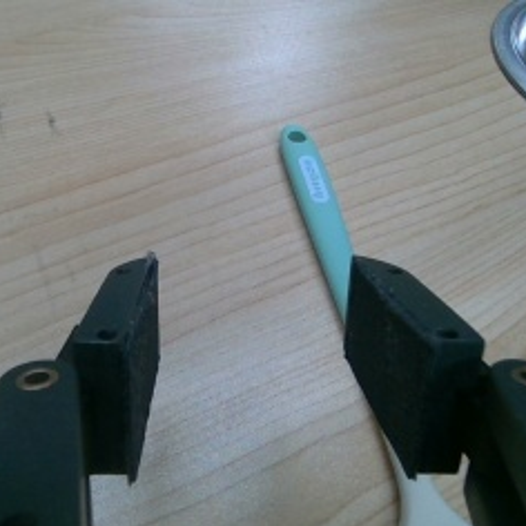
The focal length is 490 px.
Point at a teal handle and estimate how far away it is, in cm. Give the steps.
Location: (308, 179)
Edges: (306, 226), (339, 214)
Size in the image = sqrt((339 - 306)^2 + (226 - 214)^2) = 35 px
Real size: about 1.3 cm
Depth = focal length * real size / size in the image = 490 * 1.3 / 35 = 18.2 cm
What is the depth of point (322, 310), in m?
0.17
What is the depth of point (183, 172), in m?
0.20
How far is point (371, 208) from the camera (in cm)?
19.1
